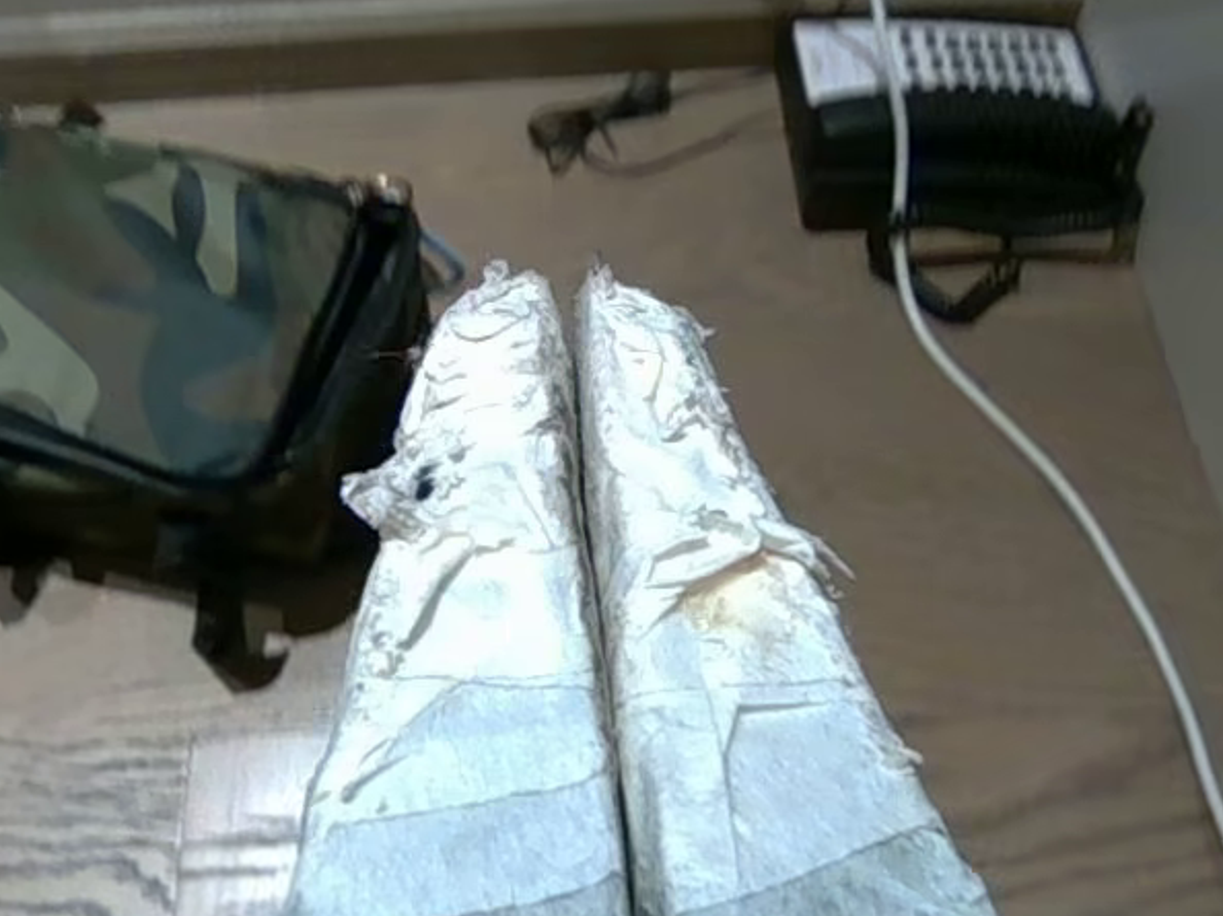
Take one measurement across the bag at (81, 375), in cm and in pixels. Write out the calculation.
Actual size ~ 27.0 cm
Opposite edges: (30, 571), (141, 145)
Apparent size = sqrt((141 - 30)**2 + (571 - 145)**2) = 440 px
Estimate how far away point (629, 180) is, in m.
0.948
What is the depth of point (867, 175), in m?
0.865
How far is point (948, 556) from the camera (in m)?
0.773
